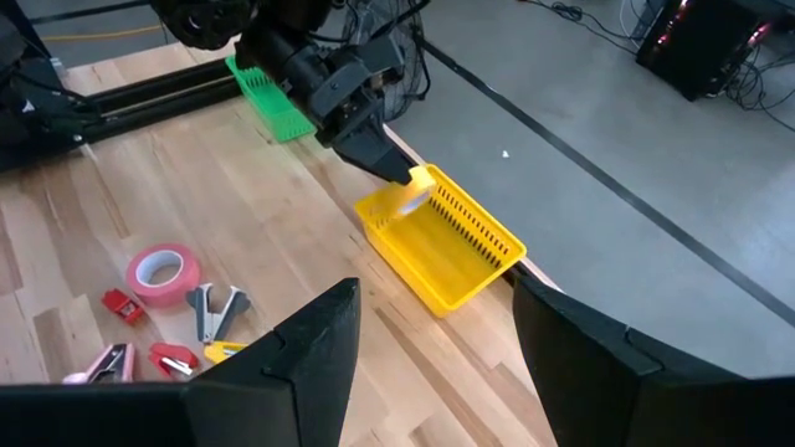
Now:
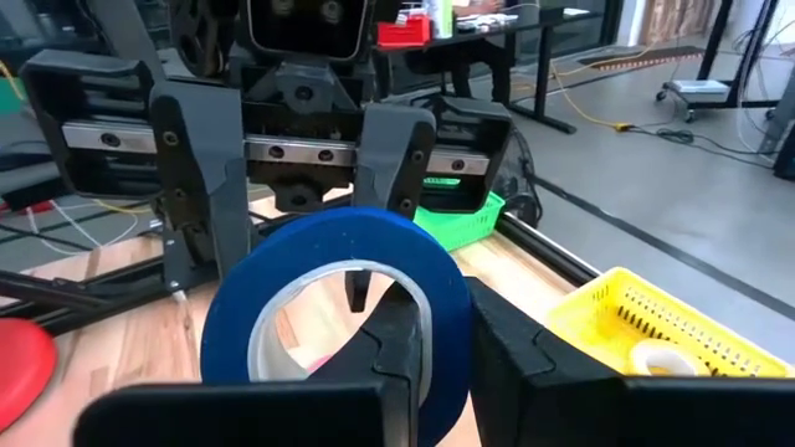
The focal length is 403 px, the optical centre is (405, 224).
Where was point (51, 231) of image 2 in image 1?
out of view
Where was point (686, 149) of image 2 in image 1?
[573, 27]
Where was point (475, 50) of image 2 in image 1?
out of view
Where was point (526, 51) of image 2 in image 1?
out of view
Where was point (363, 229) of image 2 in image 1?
moved
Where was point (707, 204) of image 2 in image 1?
[577, 85]
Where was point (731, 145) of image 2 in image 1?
[610, 27]
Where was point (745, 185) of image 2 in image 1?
[612, 69]
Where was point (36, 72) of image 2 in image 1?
moved
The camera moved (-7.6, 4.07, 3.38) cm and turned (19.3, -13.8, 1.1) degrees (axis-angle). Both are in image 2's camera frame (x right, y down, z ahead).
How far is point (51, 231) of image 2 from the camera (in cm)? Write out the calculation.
Same point in image 1: out of view, so can't triangulate
Depth by eye ≈ 224.1 cm
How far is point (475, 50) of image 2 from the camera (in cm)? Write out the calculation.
Same point in image 1: out of view, so can't triangulate
Depth by eye ≈ 284.5 cm
